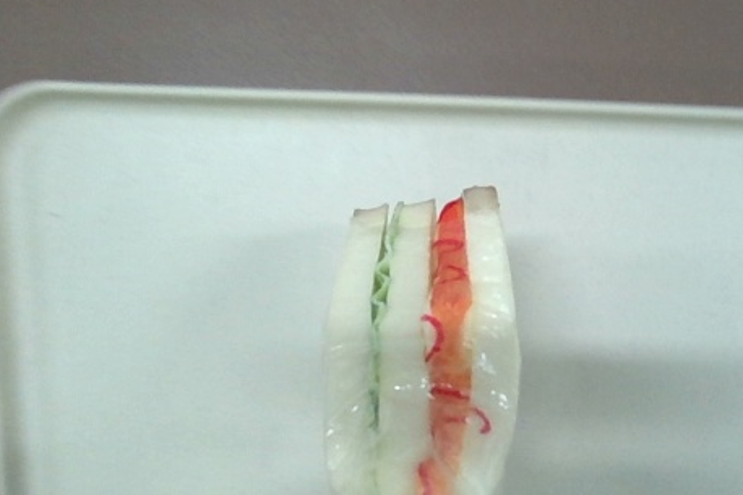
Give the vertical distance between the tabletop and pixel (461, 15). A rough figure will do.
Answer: Its height is 0 inches.
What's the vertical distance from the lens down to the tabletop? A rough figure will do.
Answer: The camera is at 11 inches.
